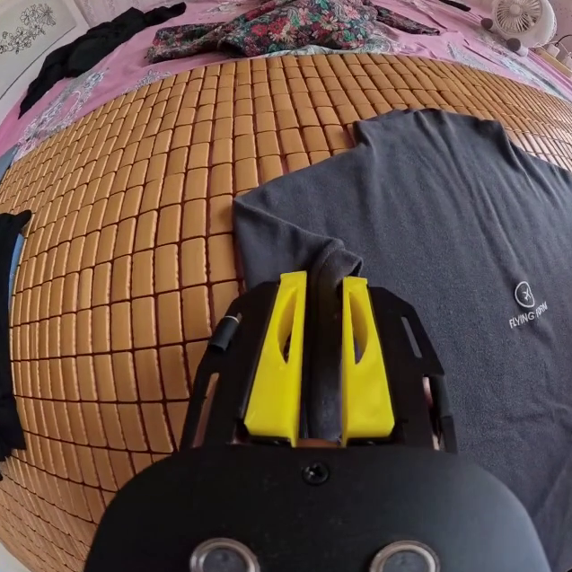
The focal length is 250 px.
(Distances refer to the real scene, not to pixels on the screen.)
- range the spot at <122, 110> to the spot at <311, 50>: 0.361 m
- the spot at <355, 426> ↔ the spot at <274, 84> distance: 0.429 m
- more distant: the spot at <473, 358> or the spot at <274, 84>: the spot at <274, 84>
